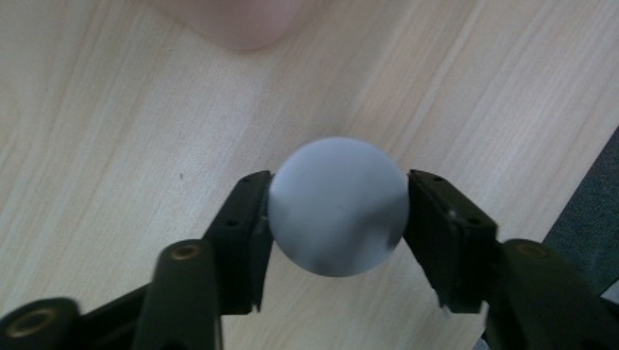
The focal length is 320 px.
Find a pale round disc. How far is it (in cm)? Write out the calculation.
Location: (337, 193)
Edges: (289, 256), (388, 157)
Size in the image = sqrt((388 - 289)**2 + (256 - 157)**2) = 140 px
Physical size ~ 3.9 cm
Distance from the camera = focal length * physical size / size in the image = 320 * 3.9 / 140 = 8.9 cm
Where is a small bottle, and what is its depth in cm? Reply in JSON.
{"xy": [244, 25], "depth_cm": 13.3}
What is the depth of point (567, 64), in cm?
14.5
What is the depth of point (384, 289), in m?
0.15
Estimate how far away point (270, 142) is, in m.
0.14
